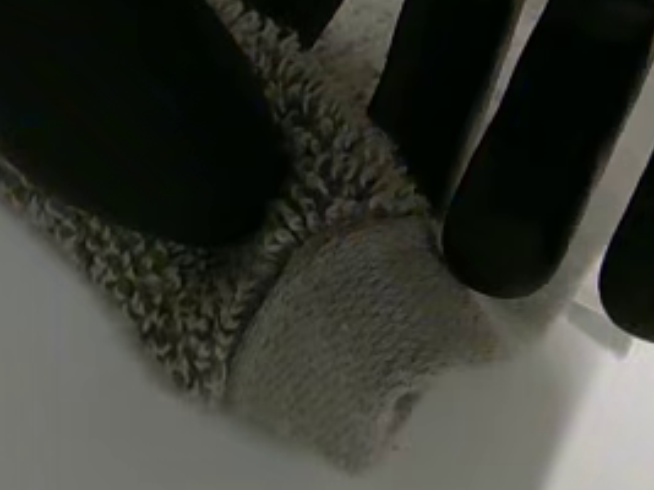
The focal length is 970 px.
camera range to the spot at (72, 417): 0.11 m.
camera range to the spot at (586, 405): 0.16 m.
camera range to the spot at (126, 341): 0.12 m.
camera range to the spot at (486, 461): 0.14 m.
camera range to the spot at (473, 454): 0.14 m.
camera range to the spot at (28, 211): 0.12 m.
